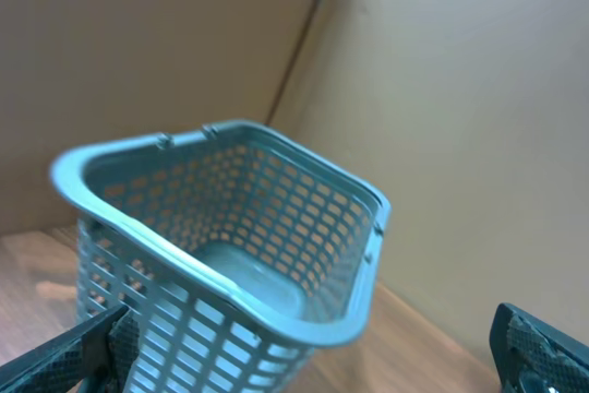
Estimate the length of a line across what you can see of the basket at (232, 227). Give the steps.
True size ≈ 34.9 cm
Opposite edges: (78, 286), (382, 234)
Apparent size = √((382 - 78)² + (286 - 234)²) = 308 px
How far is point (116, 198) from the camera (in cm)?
37.9
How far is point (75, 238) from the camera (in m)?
0.59
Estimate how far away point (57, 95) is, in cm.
49.4
